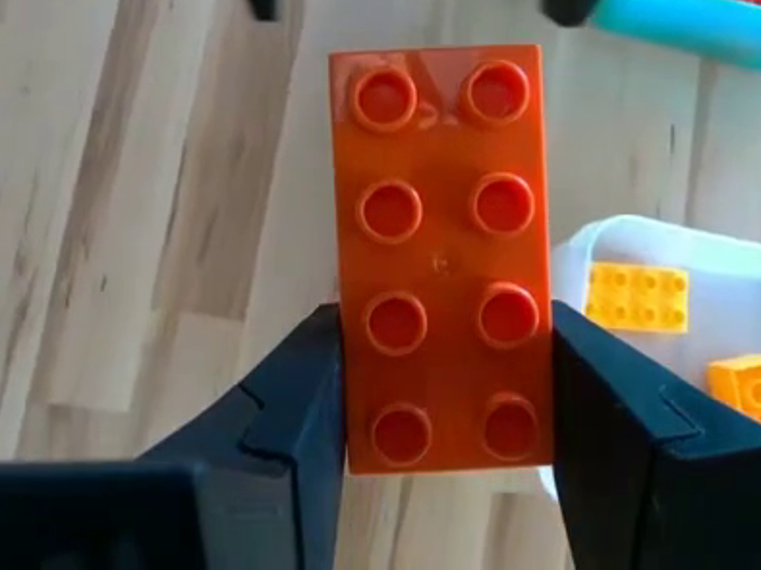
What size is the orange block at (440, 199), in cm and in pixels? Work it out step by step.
Actual span ~ 6.1 cm
Opposite edges: (433, 49), (453, 468)
Apparent span = sqrt((453 - 433)**2 + (468 - 49)**2) = 419 px
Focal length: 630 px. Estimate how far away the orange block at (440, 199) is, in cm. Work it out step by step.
Distance from the camera = focal length * actual span / apparent span = 630 * 6.1 / 419 = 9.2 cm
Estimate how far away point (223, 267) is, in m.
0.298
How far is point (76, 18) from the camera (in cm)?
29.6
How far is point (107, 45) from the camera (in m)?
0.298
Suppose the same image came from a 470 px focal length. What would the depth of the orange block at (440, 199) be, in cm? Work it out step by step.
Distance from the camera = focal length * actual span / apparent span = 470 * 6.1 / 419 = 6.8 cm
